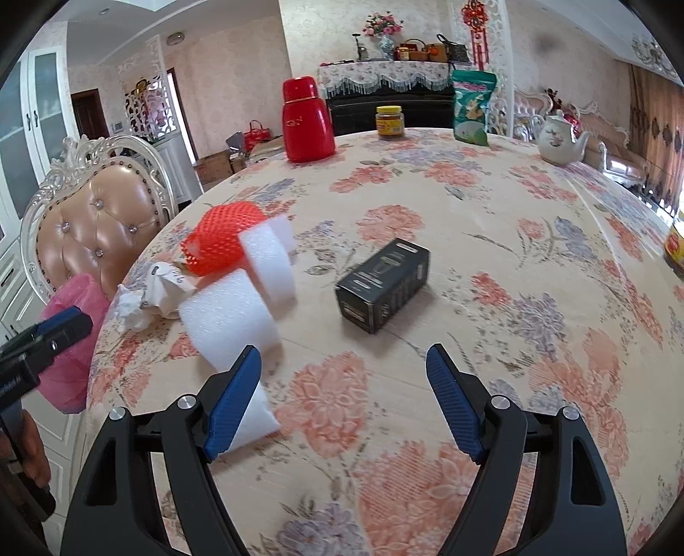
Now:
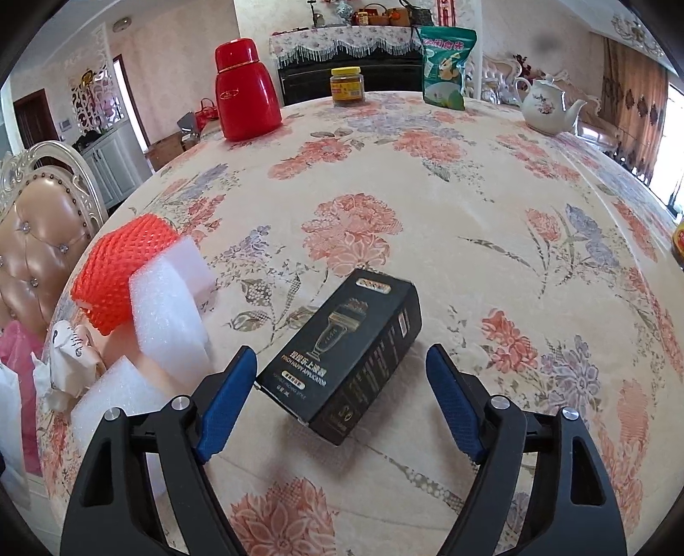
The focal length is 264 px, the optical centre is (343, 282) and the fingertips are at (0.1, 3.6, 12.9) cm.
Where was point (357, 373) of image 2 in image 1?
[394, 290]
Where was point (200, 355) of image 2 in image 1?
[289, 284]
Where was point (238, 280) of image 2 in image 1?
[312, 249]
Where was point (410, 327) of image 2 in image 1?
[423, 275]
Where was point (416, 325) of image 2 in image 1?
[427, 275]
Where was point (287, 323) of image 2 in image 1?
[346, 271]
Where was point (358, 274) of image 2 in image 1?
[398, 241]
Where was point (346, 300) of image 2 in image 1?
[391, 252]
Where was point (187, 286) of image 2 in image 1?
[281, 244]
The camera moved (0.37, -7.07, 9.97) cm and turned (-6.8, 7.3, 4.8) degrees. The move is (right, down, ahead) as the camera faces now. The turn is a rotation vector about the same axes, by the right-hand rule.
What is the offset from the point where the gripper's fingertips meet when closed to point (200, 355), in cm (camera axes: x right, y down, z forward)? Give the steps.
Match in image 1: (289, 284)
Lens distortion: too large to triangulate
Estimated depth ≈ 13.9 cm
Right of the camera ≈ -8.7 cm
Down from the camera ≈ 4.4 cm
From the fingertips = (right, down, depth) - fingertips = (-8.7, 4.4, 13.9) - (0.1, 3.6, 12.9) = (-8.8, 0.8, 1.0) cm
Between the fingers? no
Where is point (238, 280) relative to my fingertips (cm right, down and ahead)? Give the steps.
Match in image 1: (312, 249)
Lens distortion: small
With the camera's turn undone = (312, 249) rotated by (6.8, -7.3, -4.8) degrees = (272, 220)
Shift in y = 220 - 280 = -60 px
Pixels from centre = 220 - 282 = -62 px
Depth = (focal length · move down - pixels from centre · move ahead) / shift = (264 · (-7.07) - (-62) · 9.97) / (-60) = (-1866.48 - (-618.14)) / (-60) = -1248.34 / (-60) = 20.8 cm
Right of the camera ≈ -8.8 cm
Down from the camera ≈ -0.2 cm
From the fingertips = (right, down, depth) - fingertips = (-8.8, -0.2, 20.8) - (0.1, 3.6, 12.9) = (-8.9, -3.8, 7.9) cm
Between the fingers? no
